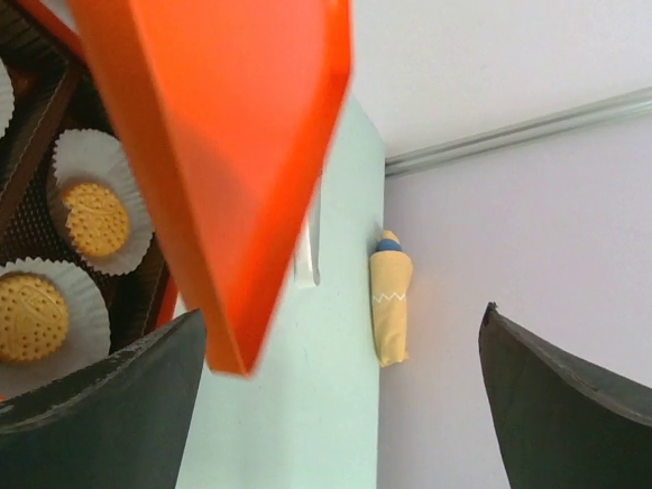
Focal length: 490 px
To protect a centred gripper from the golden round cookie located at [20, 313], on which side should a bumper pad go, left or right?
left
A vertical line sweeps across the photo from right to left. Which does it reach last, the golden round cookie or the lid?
the golden round cookie
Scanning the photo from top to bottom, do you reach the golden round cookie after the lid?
yes
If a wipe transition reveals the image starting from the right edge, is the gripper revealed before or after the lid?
before
